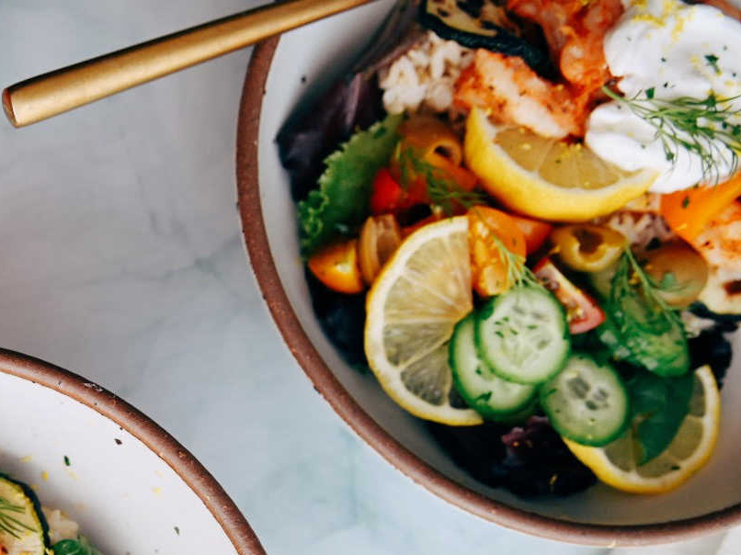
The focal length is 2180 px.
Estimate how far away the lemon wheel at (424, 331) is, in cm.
61.4
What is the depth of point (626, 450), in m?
0.622
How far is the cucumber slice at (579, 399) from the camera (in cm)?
61.8
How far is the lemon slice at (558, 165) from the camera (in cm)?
60.8
